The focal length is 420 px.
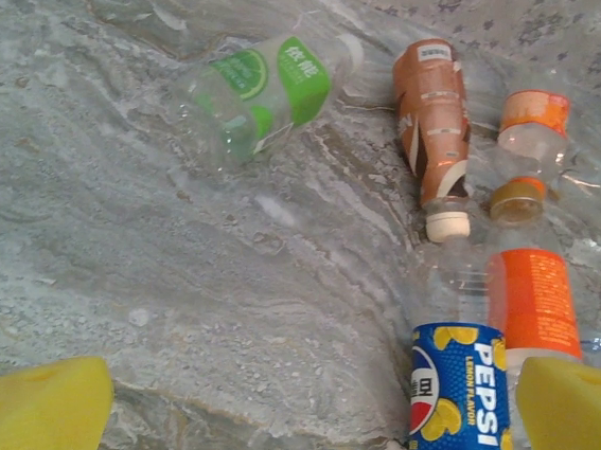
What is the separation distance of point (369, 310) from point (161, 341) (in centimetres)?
13.9

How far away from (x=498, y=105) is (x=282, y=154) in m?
0.272

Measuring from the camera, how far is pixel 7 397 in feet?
0.234

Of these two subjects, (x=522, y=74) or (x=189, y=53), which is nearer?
(x=189, y=53)

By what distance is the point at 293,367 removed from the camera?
0.258 metres

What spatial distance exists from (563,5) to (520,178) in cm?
23.4

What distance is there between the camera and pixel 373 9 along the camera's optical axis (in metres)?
0.432

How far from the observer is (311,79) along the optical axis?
28.2cm

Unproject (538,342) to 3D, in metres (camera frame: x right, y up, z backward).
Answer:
(0.152, -0.075, -0.261)

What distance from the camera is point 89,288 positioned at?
0.773ft

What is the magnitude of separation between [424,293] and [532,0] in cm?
36.3

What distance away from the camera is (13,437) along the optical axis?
0.066 m

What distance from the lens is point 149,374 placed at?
0.230 m

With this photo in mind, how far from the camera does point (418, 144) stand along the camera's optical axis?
331 mm

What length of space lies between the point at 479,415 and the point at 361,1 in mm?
398

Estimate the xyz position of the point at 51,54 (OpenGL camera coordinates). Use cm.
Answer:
(-17.0, 11.6, -28.3)

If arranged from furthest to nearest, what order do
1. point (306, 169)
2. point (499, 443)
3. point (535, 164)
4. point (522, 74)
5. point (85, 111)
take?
point (522, 74)
point (535, 164)
point (306, 169)
point (85, 111)
point (499, 443)

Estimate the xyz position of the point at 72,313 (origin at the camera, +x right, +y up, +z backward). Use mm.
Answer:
(-125, -49, -228)

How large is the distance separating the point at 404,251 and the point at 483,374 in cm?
11.2

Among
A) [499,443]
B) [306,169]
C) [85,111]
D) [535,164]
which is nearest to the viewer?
[499,443]

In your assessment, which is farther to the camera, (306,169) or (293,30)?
(293,30)

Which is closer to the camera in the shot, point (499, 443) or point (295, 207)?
point (499, 443)

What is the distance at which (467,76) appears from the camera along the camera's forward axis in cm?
44.5
